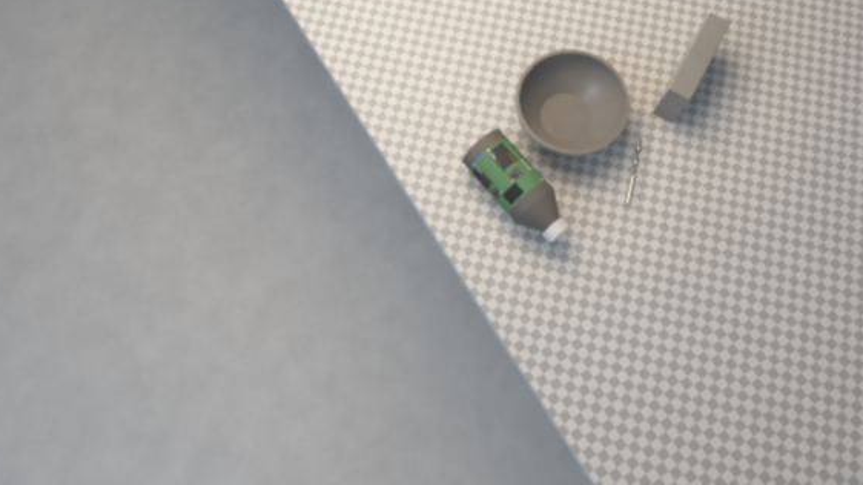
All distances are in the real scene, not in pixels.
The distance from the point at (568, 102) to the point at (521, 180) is 0.154 meters.
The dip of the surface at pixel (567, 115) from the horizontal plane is 0 deg.
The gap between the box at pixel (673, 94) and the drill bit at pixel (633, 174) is 0.042 meters.
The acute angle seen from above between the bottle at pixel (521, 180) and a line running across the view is 51 deg.
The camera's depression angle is 77 deg.
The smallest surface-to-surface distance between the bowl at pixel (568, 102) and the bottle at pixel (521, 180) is 0.020 meters.
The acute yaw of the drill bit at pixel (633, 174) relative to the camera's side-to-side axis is 74 deg.
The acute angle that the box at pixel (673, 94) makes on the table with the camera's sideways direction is 59 deg.
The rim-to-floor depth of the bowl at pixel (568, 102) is 0.046 meters.
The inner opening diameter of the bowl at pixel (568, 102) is 0.128 meters.
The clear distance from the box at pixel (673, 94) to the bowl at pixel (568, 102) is 0.042 meters.
